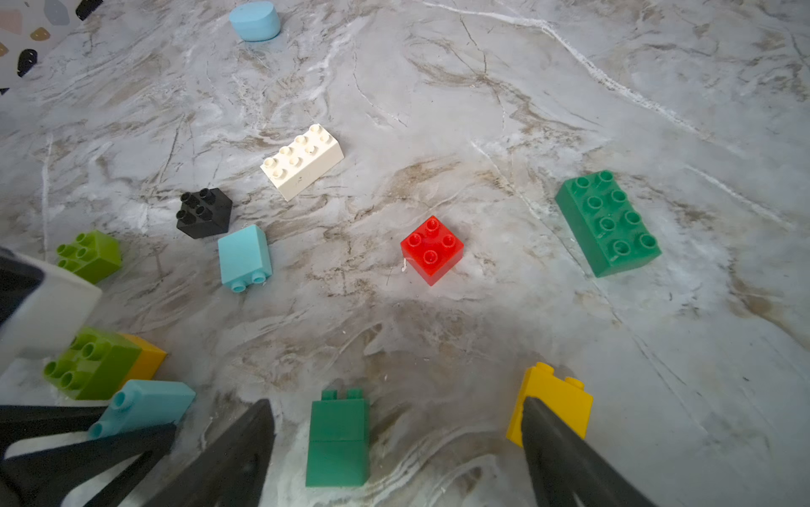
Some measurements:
Which way would a fan aimed from the yellow brick at 553,396 at the red brick at 431,250 push the air, left or right as seen by the camera? Answer: left
Between the claim that the yellow brick at 553,396 is further left than the square light blue brick at 245,254 and the claim that the square light blue brick at 245,254 is further left than the yellow brick at 553,396, which is mistaken, the second claim or the first claim? Answer: the first claim
Relative to the long dark green brick at 606,222, which way, right or left in the camera view, is the gripper's sideways misalignment? Answer: left
Starting at the red brick at 431,250 in the picture, which horizontal direction leads away from the long dark green brick at 606,222, right or left? Answer: left
